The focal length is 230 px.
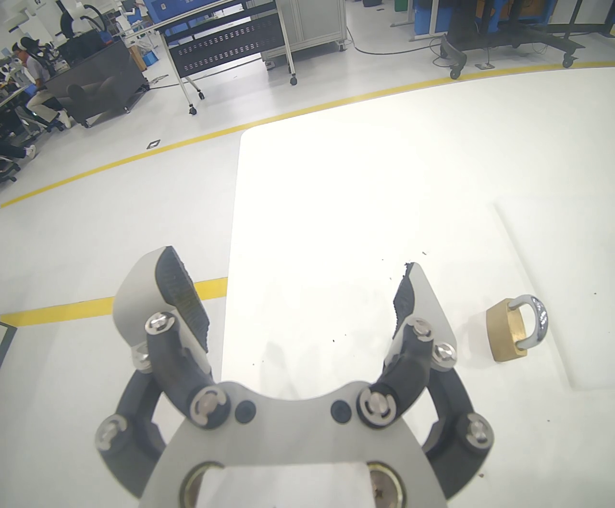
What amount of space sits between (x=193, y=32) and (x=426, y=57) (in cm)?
215.8

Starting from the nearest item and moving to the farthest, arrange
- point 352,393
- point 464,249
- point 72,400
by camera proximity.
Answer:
point 352,393, point 464,249, point 72,400

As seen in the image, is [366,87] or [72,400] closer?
[72,400]

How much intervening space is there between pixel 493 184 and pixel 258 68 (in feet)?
11.094

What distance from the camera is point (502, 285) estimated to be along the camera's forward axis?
211 millimetres

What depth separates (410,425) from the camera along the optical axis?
0.175 meters

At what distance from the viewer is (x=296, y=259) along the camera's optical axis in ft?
0.896

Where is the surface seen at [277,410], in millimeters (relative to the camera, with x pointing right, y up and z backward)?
(-5, -41, -60)

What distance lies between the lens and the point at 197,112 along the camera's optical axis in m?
2.330

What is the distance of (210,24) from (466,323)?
2.723 m

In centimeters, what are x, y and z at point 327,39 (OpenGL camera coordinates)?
(32.5, 236.3, -241.7)

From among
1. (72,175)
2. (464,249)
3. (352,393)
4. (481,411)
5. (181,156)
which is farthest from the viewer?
(72,175)

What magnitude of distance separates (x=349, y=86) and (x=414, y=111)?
6.801 ft

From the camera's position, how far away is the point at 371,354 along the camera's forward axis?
206 millimetres

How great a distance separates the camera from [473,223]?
0.250 metres

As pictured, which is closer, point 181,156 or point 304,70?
point 181,156

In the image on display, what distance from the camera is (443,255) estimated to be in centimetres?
23.9

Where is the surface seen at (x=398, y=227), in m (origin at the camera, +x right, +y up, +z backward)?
(0.117, 0.031, -0.268)

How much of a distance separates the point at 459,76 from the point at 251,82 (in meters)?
2.048

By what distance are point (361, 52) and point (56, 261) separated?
3.398 meters

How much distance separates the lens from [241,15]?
1.801 m

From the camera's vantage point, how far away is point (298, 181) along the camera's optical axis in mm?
343
